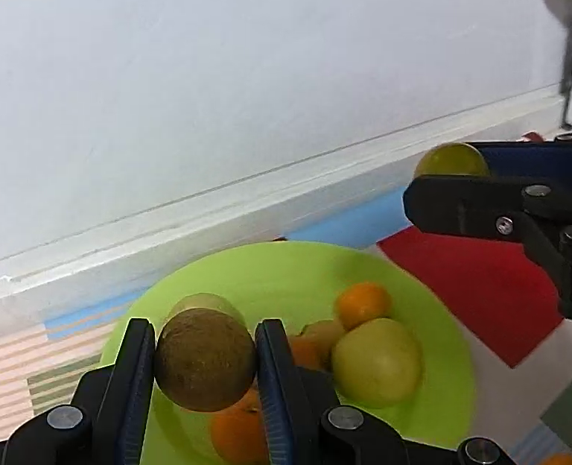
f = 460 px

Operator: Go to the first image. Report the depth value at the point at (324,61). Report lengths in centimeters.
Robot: 32.1 cm
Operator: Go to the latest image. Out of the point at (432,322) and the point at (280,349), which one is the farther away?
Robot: The point at (432,322)
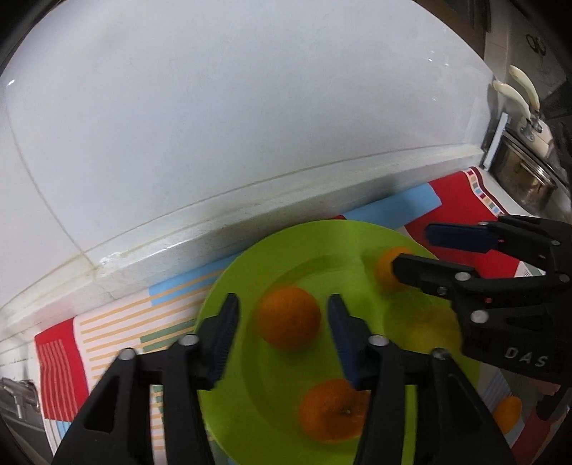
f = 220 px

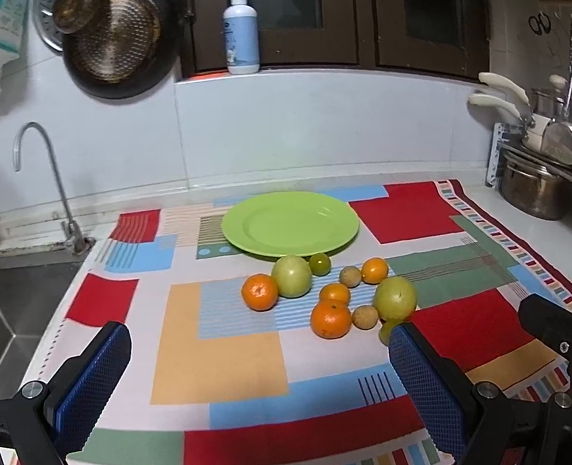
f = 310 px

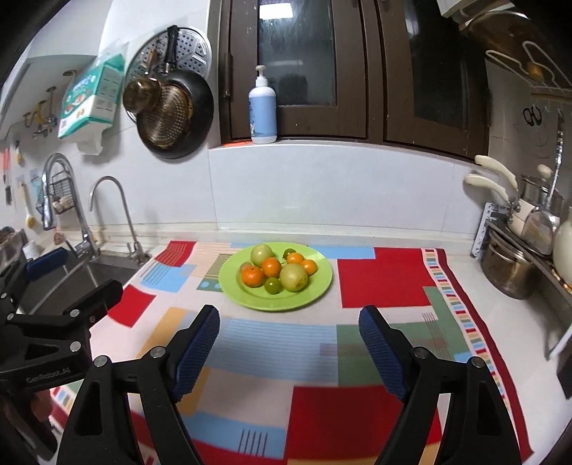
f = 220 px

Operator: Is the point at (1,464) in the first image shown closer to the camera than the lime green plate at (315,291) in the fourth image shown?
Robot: Yep
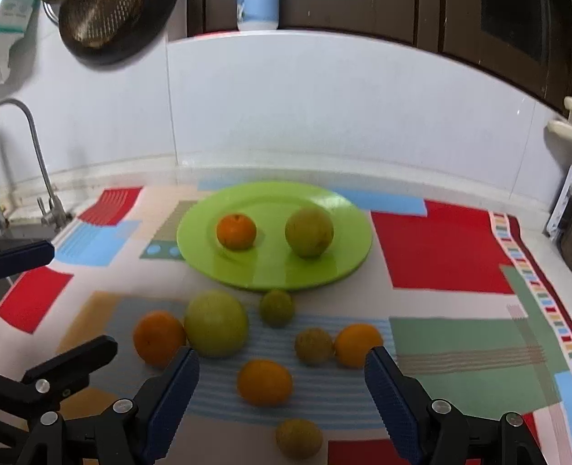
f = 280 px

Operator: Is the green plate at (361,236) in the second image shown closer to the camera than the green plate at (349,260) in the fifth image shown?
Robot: Yep
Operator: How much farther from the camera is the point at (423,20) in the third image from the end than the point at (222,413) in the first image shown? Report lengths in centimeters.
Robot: 34.3 cm
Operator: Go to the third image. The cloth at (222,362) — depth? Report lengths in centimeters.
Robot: 28.2 cm
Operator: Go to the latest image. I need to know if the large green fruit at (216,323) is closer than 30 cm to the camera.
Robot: Yep
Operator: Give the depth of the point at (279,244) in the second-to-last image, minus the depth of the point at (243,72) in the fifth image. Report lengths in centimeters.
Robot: 17.2 cm
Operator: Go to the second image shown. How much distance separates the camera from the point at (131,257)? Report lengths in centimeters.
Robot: 14.4 cm
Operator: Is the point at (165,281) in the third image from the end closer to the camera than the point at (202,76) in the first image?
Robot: Nope
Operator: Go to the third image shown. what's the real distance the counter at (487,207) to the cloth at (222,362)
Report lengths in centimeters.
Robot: 61.3 cm
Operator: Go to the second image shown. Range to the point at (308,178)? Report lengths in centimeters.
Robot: 18.6 cm
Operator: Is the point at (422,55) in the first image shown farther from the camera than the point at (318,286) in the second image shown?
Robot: Yep
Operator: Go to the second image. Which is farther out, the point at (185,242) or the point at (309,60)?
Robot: The point at (185,242)
